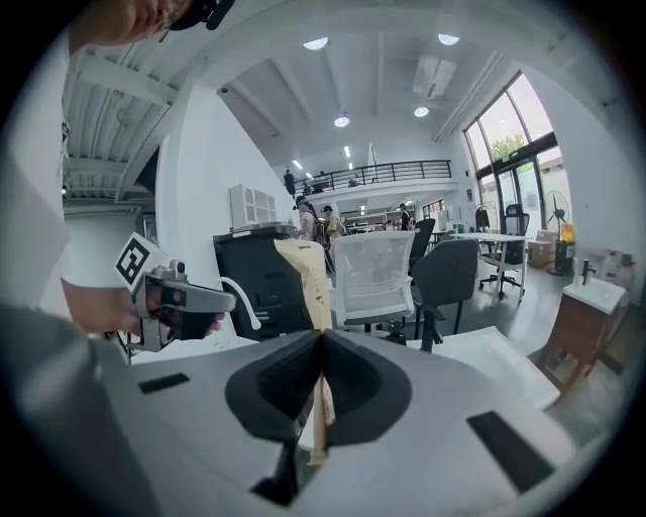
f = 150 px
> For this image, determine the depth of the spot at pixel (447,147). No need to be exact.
Looking through the camera, the spot at pixel (447,147) is about 4.02 metres away.
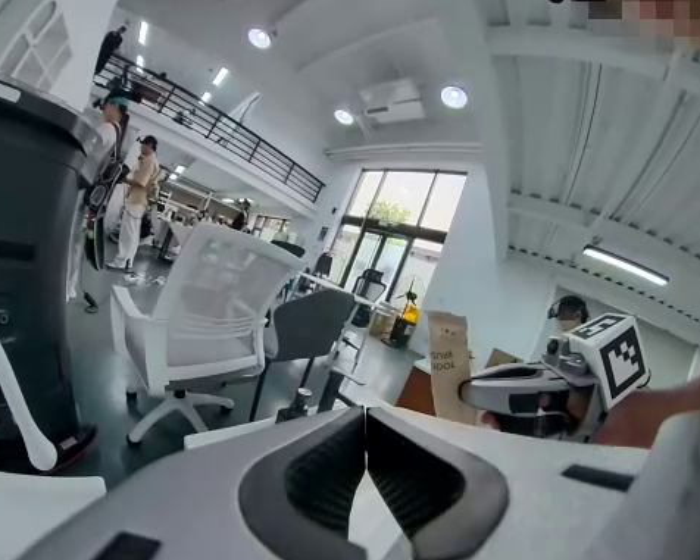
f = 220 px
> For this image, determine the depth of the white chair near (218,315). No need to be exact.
Looking through the camera, the white chair near (218,315) is about 0.68 metres away.
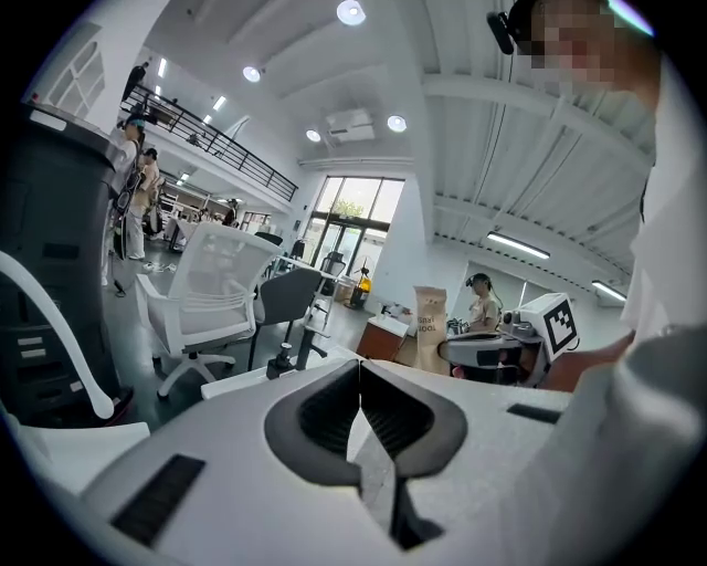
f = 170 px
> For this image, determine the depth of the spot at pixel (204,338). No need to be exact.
Looking through the camera, the spot at pixel (204,338) is about 0.51 metres away.
